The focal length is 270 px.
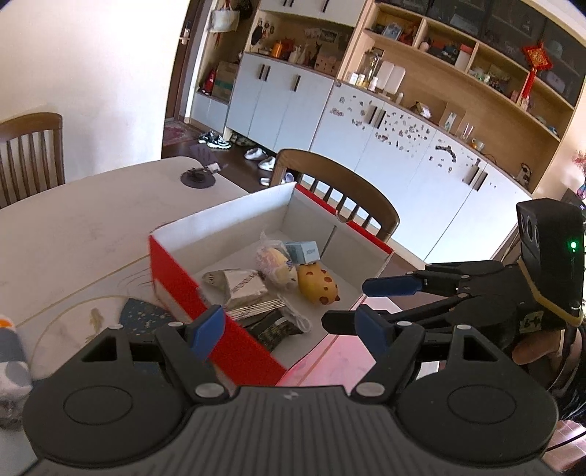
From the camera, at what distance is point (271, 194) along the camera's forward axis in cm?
43.9

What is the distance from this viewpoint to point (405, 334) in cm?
8.9

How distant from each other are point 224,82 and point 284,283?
2.643m

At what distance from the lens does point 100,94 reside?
0.822m

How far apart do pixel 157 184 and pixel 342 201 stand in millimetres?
570

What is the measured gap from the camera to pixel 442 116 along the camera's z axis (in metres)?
1.606

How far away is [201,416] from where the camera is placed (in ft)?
0.161

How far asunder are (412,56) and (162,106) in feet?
5.913

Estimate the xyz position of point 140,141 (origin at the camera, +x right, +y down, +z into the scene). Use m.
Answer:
(-0.745, -0.511, 1.155)

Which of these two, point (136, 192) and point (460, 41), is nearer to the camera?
point (136, 192)

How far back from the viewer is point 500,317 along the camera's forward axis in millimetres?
120

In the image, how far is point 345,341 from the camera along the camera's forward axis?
1.270 ft

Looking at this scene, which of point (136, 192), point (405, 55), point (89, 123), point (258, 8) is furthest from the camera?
point (258, 8)

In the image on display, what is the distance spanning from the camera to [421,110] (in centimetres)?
161.7

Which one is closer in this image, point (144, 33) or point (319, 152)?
point (144, 33)

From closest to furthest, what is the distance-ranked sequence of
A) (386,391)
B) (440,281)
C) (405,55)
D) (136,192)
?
1. (386,391)
2. (440,281)
3. (136,192)
4. (405,55)

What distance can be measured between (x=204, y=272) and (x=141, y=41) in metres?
1.112

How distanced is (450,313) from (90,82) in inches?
50.99

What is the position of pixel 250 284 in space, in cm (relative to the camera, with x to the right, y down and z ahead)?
(-5.1, 5.2, 35.3)

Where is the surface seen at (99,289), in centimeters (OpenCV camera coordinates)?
(-26.8, 6.3, 31.5)

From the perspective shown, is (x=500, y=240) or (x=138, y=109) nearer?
(x=138, y=109)

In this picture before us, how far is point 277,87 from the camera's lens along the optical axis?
2.054 m

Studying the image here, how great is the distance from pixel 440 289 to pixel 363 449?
0.666ft
